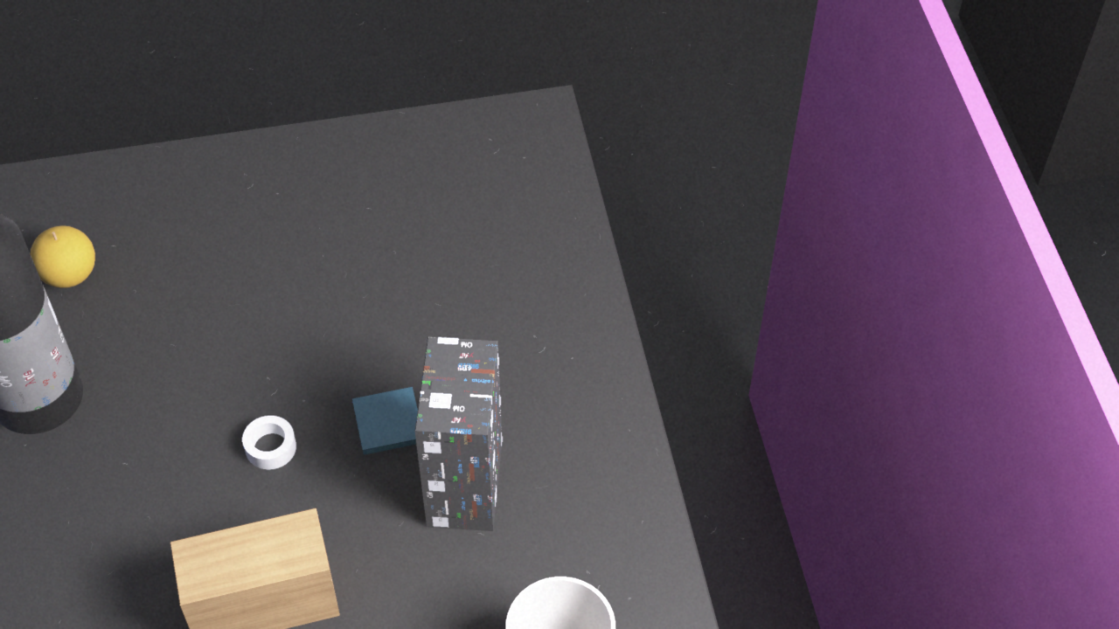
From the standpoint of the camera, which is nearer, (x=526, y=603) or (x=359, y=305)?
(x=526, y=603)

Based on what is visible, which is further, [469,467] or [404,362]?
[404,362]

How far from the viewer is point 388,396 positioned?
5.395 ft

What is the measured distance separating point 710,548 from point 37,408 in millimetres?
1086

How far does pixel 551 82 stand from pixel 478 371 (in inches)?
59.39

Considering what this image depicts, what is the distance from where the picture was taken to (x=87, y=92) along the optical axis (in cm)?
288.9

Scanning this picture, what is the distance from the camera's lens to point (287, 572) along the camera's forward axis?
1.444m

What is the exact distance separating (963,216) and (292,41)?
1692 mm

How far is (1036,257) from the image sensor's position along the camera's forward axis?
54.86 inches

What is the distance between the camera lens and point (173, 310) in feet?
5.624

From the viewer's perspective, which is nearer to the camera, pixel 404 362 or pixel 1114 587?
pixel 1114 587

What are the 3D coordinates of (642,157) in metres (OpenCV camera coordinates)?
(0.138, -0.260, 2.809)

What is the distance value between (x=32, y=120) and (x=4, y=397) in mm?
1388

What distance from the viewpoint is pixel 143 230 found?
1774 millimetres

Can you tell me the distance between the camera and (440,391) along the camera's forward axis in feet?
4.773

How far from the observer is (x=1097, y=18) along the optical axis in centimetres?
246.7

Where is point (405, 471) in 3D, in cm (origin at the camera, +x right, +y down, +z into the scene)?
(-14.6, 14.9, 160.7)

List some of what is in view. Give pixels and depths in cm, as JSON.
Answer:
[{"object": "block", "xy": [256, 575], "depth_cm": 144.3}, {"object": "tile", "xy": [386, 420], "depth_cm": 162.8}]
